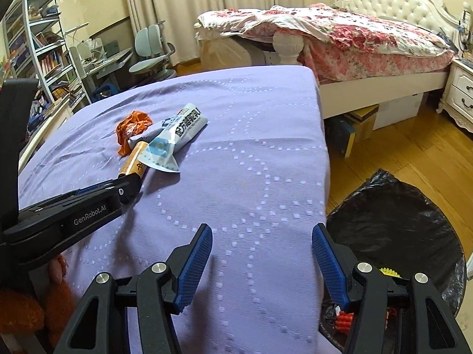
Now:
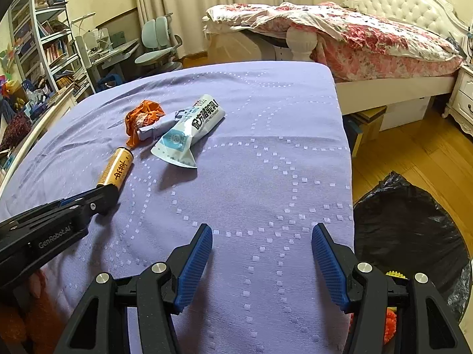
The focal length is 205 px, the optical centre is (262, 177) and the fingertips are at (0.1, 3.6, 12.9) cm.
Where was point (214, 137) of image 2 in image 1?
[196, 143]
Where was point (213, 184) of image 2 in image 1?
[193, 186]
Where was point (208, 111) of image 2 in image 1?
[190, 119]
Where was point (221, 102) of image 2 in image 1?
[204, 109]
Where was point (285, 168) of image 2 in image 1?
[259, 169]
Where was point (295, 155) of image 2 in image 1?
[270, 156]
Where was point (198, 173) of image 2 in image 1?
[181, 177]
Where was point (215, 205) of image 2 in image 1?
[195, 205]
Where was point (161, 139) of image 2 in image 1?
[147, 147]
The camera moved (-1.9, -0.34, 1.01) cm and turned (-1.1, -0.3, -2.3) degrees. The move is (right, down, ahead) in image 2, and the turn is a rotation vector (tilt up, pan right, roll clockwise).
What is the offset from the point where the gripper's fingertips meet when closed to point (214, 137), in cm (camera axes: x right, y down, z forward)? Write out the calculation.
Match in image 1: (196, 143)
Lens distortion: small
With the camera's turn undone = (196, 143) rotated by (1.1, 0.3, 2.3) degrees = (198, 136)
Shift in x = 198 − 214 = -16 px
Pixels from centre = 198 − 262 = -64 px
Depth = (focal length × move right − pixels from centre × move ahead) / shift = (205 × (-1.9) − (-64) × 1.01) / (-16) = (-389.5 − (-64.64)) / (-16) = -324.86 / (-16) = 20.3 cm
Right of the camera ≈ -5.0 cm
Down from the camera ≈ -4.1 cm
From the fingertips = (right, down, depth) − fingertips = (-5.0, -4.1, 20.3) − (0.1, 3.6, 12.9) = (-5.1, -7.7, 7.4) cm
Between the fingers? no
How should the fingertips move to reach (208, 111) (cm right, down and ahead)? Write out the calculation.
Match in image 1: (190, 119)
Lens distortion: too large to triangulate
Estimated depth ≈ 19.6 cm
Right of the camera ≈ -5.6 cm
Down from the camera ≈ -6.7 cm
From the fingertips = (right, down, depth) − fingertips = (-5.6, -6.7, 19.6) − (0.1, 3.6, 12.9) = (-5.7, -10.3, 6.7) cm
Between the fingers? no
